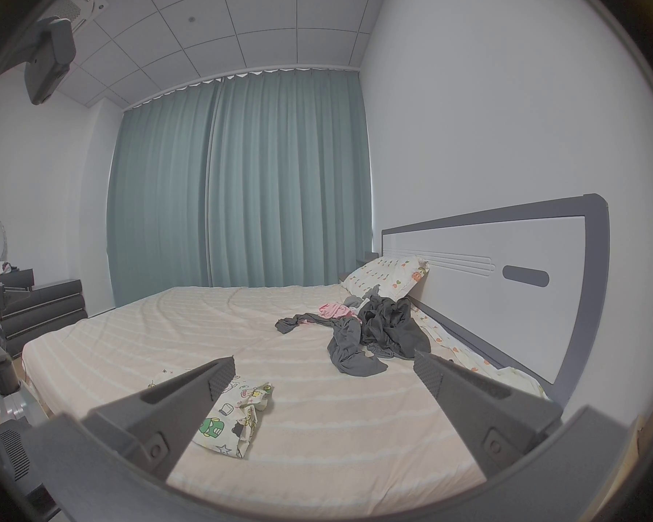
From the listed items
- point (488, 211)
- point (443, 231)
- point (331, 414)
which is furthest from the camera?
point (443, 231)

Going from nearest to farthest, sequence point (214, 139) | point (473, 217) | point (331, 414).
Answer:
point (331, 414) < point (473, 217) < point (214, 139)

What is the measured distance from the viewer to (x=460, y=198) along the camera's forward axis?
63.6 centimetres

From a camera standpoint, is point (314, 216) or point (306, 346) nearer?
point (306, 346)

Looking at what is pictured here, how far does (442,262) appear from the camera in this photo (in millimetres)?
764

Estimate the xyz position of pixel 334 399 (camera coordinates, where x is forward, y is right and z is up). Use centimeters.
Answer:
(37.6, 2.2, -32.1)

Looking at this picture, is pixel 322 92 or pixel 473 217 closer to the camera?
pixel 473 217

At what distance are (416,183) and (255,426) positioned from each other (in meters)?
1.244

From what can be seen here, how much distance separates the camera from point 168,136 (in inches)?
60.56

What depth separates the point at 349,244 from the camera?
1.971m

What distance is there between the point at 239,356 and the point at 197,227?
1.692 m

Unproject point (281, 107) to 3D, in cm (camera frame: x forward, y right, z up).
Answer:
(170.1, -48.5, 170.8)

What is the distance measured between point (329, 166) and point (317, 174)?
0.155m

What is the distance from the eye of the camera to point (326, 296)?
3.999 ft

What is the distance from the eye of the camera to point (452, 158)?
653 mm

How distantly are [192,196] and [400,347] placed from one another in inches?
86.69

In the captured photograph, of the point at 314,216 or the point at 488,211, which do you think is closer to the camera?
the point at 488,211

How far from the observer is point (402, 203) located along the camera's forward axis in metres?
1.197

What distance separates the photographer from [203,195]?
1.689 metres

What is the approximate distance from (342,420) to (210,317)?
0.842 meters

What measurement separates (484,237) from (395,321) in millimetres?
423

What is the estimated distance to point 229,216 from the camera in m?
1.741

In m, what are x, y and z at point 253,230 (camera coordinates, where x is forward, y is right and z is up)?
(1.781, -0.726, 0.310)
